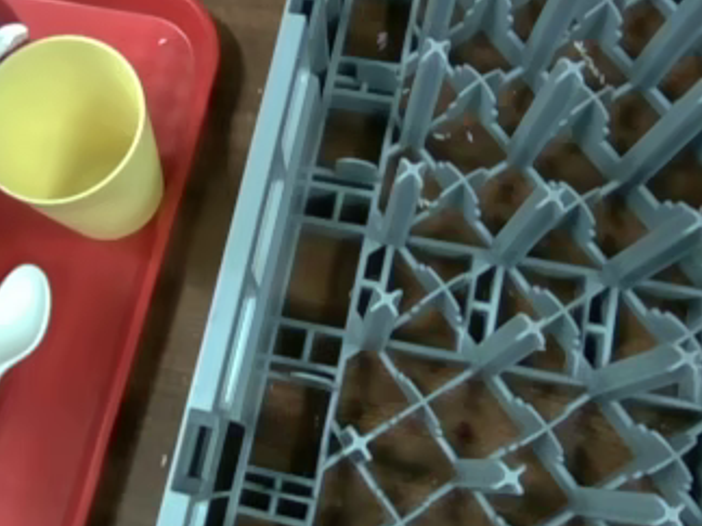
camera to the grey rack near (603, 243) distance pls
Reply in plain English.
Roughly 36.0 centimetres from the viewpoint.
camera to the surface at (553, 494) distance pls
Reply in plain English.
Roughly 32.2 centimetres from the viewpoint.
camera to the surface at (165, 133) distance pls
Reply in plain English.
Roughly 37.0 centimetres from the viewpoint.
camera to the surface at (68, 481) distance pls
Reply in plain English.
Roughly 31.7 centimetres from the viewpoint.
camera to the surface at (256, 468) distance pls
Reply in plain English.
Roughly 31.8 centimetres from the viewpoint.
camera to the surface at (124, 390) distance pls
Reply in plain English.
Roughly 32.6 centimetres from the viewpoint.
